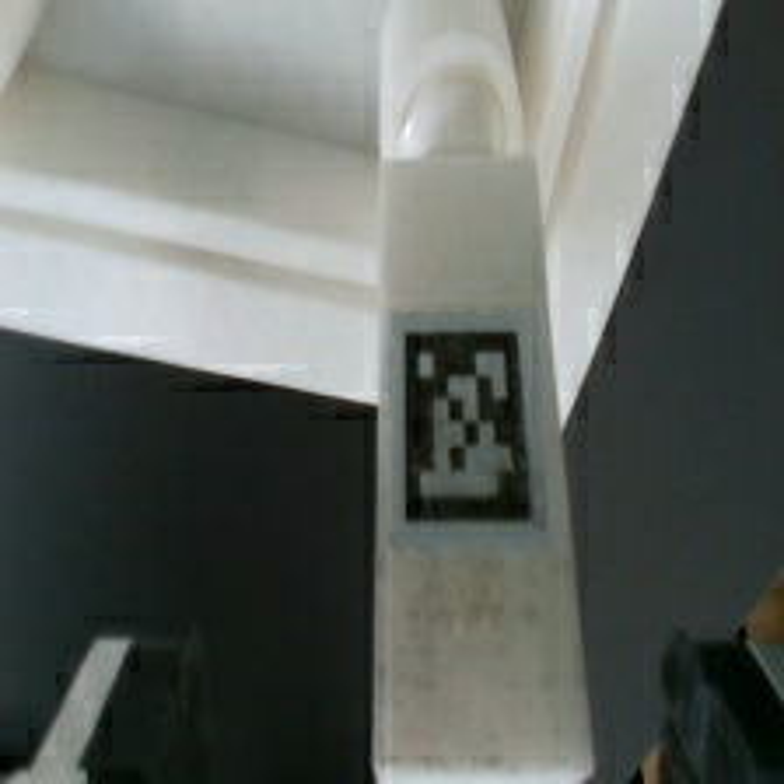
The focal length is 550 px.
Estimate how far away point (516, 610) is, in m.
0.085
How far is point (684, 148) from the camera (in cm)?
16.0
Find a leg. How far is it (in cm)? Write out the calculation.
Pixel: (467, 421)
Edge pixels: (379, 463), (561, 463)
Apparent span = 561 - 379 = 182 px
Actual span ≈ 3.0 cm
Depth = focal length × actual span / apparent span = 550 × 3.0 / 182 = 9.1 cm
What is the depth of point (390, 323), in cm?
9.9
